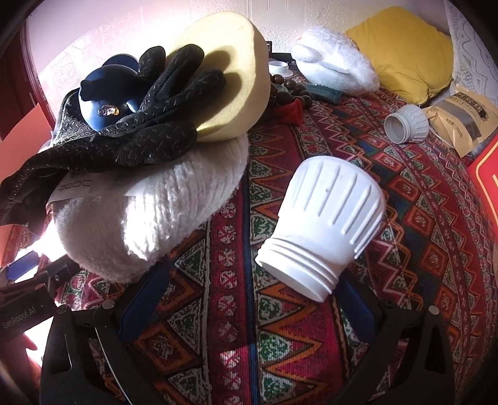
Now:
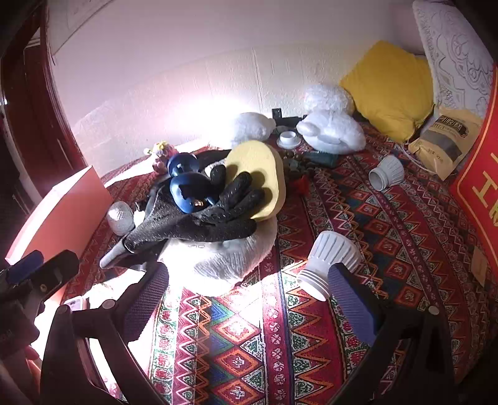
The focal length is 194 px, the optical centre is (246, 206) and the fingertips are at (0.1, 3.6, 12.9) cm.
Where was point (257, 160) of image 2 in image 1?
[223, 35]
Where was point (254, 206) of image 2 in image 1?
[199, 100]
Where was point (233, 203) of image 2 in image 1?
[161, 98]
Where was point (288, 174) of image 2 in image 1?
[274, 95]
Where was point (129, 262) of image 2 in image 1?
[25, 217]
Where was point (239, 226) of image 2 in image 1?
[157, 136]
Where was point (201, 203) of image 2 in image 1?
[116, 111]
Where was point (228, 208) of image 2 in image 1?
[150, 106]
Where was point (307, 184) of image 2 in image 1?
[301, 113]
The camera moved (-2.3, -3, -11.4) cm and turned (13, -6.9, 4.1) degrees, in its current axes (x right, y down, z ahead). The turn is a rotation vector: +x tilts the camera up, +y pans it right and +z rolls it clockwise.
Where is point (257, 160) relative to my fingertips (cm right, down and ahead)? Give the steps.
Match in image 1: (223, 35)
Lens distortion: too large to triangulate
Depth ≈ 22.0 cm
Right of the camera = (x - centre x) × depth / focal length = (257 - 246) × 22.0 / 194 = 1.2 cm
Down from the camera = (y - centre y) × depth / focal length = (160 - 206) × 22.0 / 194 = -5.2 cm
Offset = (right, down, depth) - fingertips = (1.2, -5.2, 22.0) - (0.1, 3.6, 12.9) = (1.1, -8.8, 9.1) cm
Between the fingers? no
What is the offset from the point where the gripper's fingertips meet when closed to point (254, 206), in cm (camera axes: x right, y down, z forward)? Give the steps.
Match in image 1: (199, 100)
Lens distortion: too large to triangulate
Depth ≈ 21.0 cm
Right of the camera = (x - centre x) × depth / focal length = (254 - 246) × 21.0 / 194 = 0.9 cm
Down from the camera = (y - centre y) × depth / focal length = (206 - 206) × 21.0 / 194 = 0.0 cm
Offset = (right, down, depth) - fingertips = (0.9, 0.0, 21.0) - (0.1, 3.6, 12.9) = (0.8, -3.6, 8.1) cm
Between the fingers? no
